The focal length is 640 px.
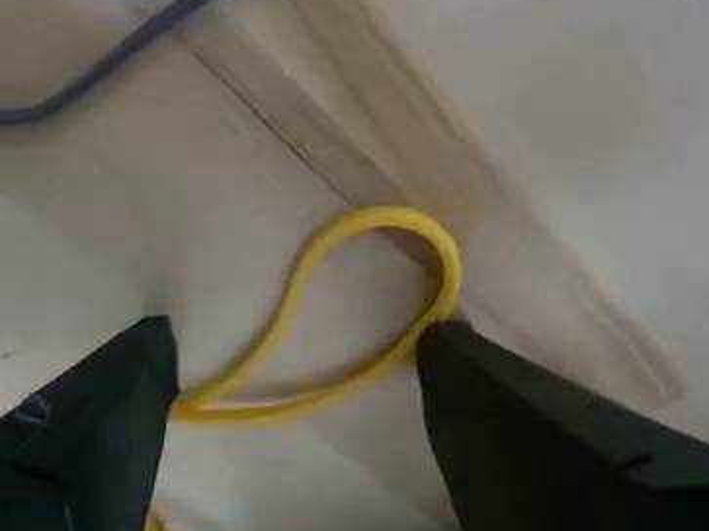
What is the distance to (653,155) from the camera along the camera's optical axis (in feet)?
0.302

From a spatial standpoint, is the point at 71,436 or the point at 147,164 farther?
the point at 147,164

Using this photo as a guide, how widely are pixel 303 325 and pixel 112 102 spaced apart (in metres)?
0.046

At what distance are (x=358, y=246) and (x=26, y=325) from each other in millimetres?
56

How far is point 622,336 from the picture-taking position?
111 mm

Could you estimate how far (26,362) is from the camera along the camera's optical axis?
0.103 meters

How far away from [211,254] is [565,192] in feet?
0.168

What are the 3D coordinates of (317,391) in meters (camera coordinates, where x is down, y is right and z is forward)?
(0.022, -0.007, 0.112)

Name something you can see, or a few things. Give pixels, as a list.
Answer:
- grey band (94, 10)

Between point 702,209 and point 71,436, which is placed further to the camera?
point 702,209

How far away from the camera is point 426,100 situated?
0.084 meters

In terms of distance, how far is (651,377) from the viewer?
116mm

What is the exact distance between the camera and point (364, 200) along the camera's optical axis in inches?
3.60

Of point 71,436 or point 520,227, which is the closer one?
point 71,436

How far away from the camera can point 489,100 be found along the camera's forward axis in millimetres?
85

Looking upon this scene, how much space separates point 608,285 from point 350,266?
4.0cm

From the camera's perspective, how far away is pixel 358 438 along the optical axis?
0.391ft

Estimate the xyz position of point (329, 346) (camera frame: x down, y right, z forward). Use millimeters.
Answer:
(13, -5, 106)
